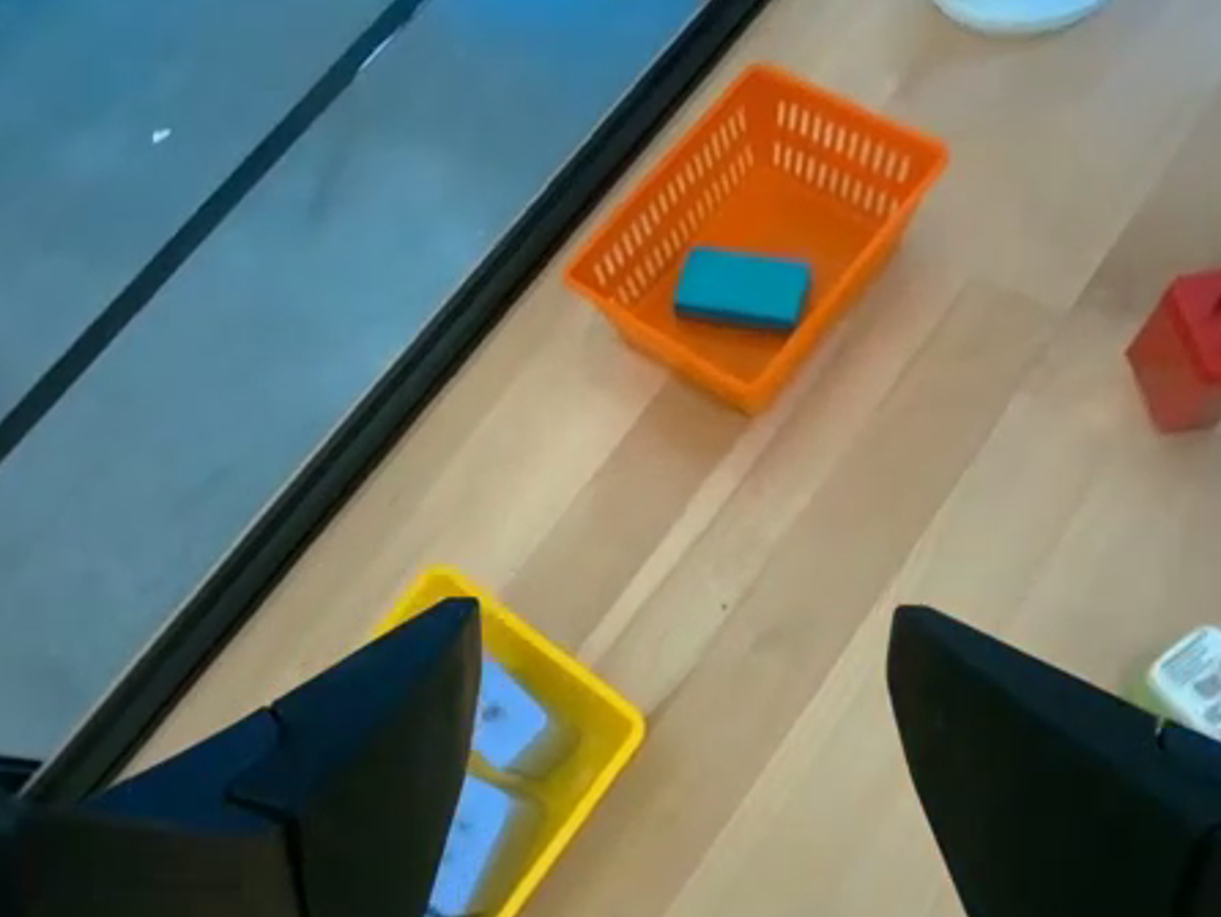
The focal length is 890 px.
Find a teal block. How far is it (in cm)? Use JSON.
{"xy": [743, 286], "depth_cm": 42.9}
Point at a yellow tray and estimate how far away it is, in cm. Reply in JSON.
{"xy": [537, 765], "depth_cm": 35.6}
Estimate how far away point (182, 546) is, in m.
1.481
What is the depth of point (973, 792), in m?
0.085
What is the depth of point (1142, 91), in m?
0.454
